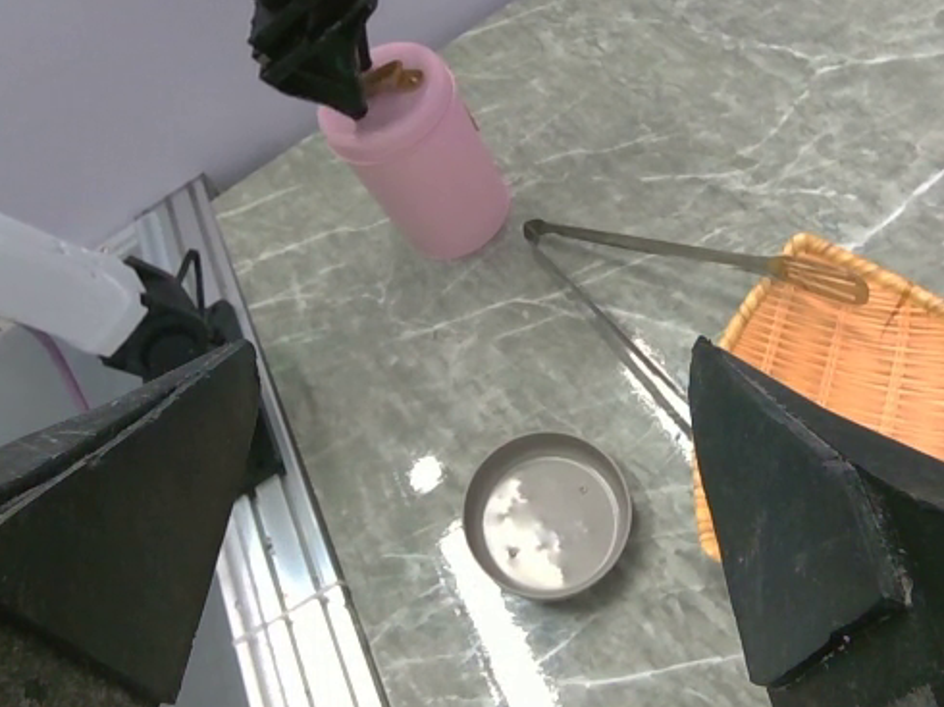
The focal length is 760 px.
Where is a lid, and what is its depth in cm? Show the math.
Location: (548, 515)
Endpoints: (488, 457), (606, 574)
Apparent size = √((606 - 488)² + (574 - 457)²) = 166 px
Physical size ≈ 10.8 cm
Distance from the camera = focal length × physical size / apparent size = 760 × 10.8 / 166 = 49.4 cm
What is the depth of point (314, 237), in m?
0.750
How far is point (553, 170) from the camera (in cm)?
69.1
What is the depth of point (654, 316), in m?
0.577
